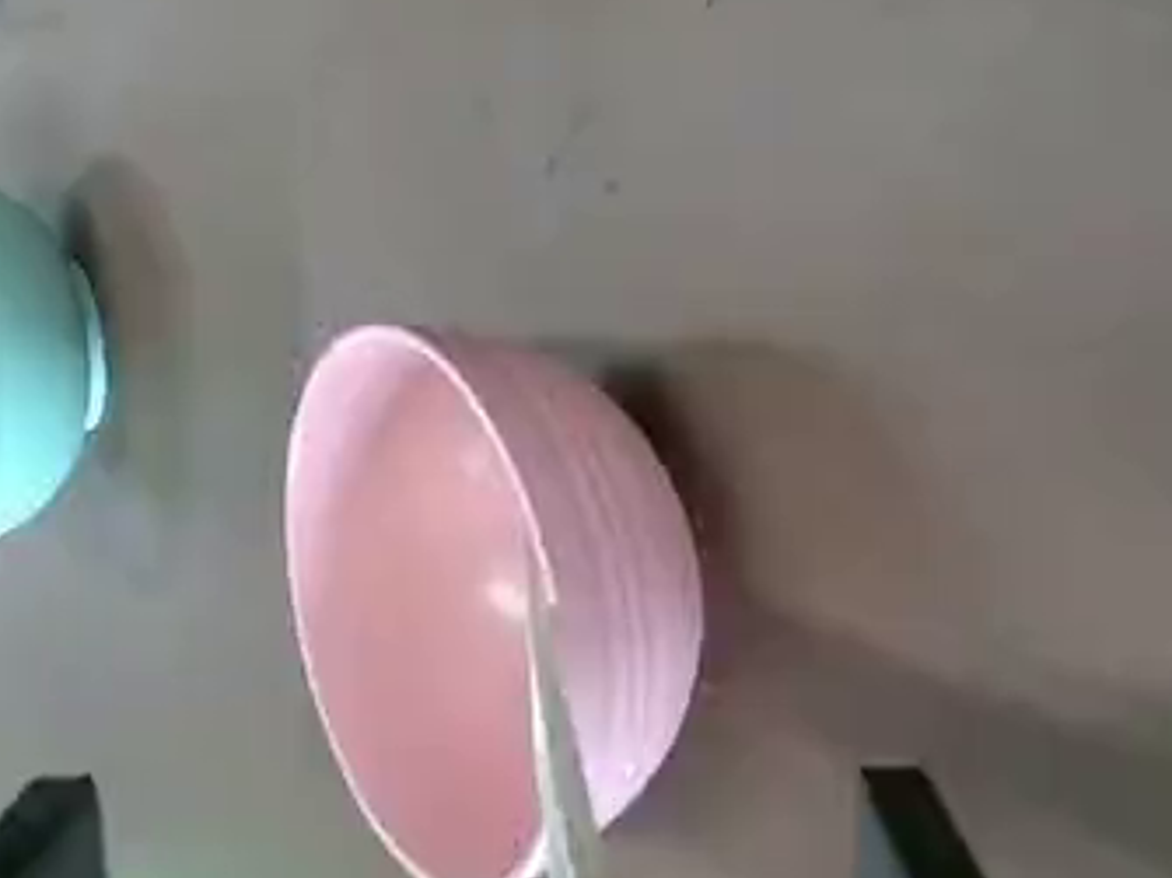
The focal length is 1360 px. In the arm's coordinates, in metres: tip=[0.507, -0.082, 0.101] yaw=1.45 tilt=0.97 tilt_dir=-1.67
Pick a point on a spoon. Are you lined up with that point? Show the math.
Spoon: at (561, 799)
Spot straight below the gripper: (1066, 598)
Offset right in the image ≈ -0.022 m
Offset up in the image ≈ -0.019 m
Image right, in the arm's axes = (cos(yaw), sin(yaw)) = (cos(1.45), sin(1.45)) = (0.121, 0.993)
Image up, in the arm's axes = (-sin(yaw), cos(yaw)) = (-0.993, 0.121)
Move = offset right * image right + offset up * image up = -0.022 * (0.121, 0.993) + (-0.019) * (-0.993, 0.121) = (0.016, -0.024) m
Goal = tip + move = (0.507, -0.082) + (0.016, -0.024) = (0.523, -0.106) m
Length of the move = sqrt(0.016^2 + (-0.024)^2) = 0.029 m
Lined up (within 0.02 m)? 0.029 >= 0.02, so no
